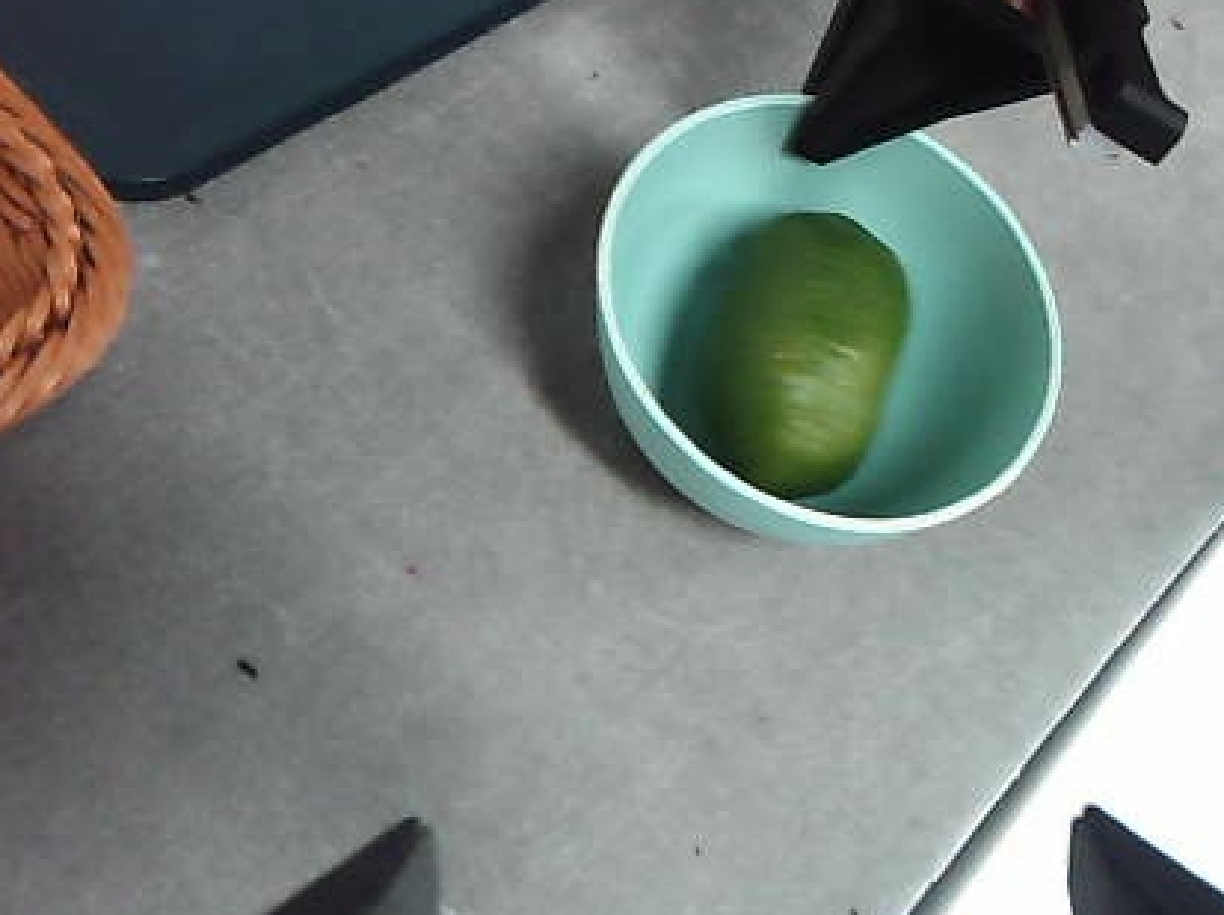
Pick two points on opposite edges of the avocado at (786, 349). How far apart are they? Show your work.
Real size ~ 4.8 cm
Edges: (713, 328), (890, 379)
Size in the image = sqrt((890 - 713)**2 + (379 - 328)**2) = 184 px
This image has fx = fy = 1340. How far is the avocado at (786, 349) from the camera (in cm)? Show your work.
Distance from the camera = focal length * real size / size in the image = 1340 * 4.8 / 184 = 35.0 cm
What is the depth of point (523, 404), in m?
0.354
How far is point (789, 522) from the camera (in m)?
0.318
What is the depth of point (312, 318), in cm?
34.2
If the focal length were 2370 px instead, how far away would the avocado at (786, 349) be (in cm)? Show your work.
Distance from the camera = focal length * real size / size in the image = 2370 * 4.8 / 184 = 61.8 cm
